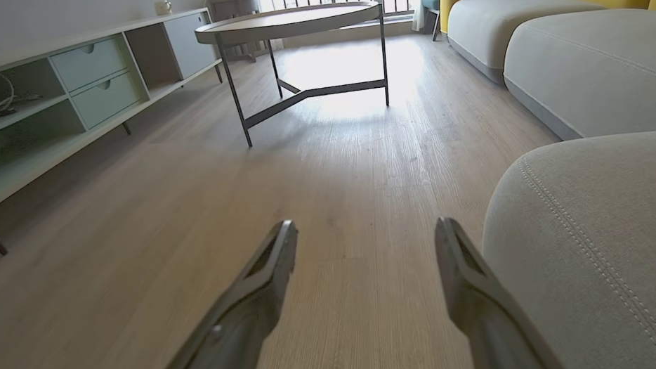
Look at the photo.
If you stretched a string from the spot at column 484, row 88 straight to the round coffee table at column 293, row 22, how long would it be? In cm, please.
=> 95.9 cm
Which one's further back, the yellow-backed sofa at column 615, row 54 or the round coffee table at column 293, row 22?
=> The round coffee table
Check whether the distance from the camera to the spot at column 484, row 88 exceeds 300 cm. Reply YES or NO.
=> NO
What's the depth to the spot at column 205, row 266? In cm, please.
=> 89.5 cm
